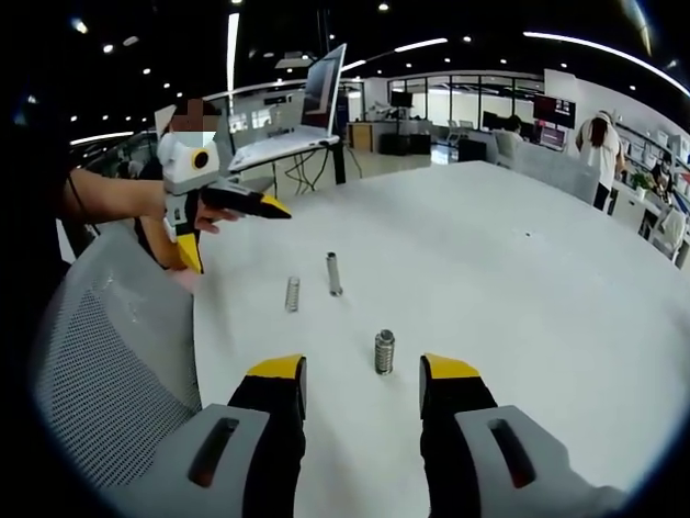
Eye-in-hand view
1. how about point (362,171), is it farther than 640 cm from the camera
No.
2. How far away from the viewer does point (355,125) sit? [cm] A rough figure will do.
451 cm.
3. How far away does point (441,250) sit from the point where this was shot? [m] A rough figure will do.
0.35 m.
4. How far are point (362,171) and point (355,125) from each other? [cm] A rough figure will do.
176 cm.
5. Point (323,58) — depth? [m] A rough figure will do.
0.48 m.
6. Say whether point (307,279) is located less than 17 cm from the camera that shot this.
No.
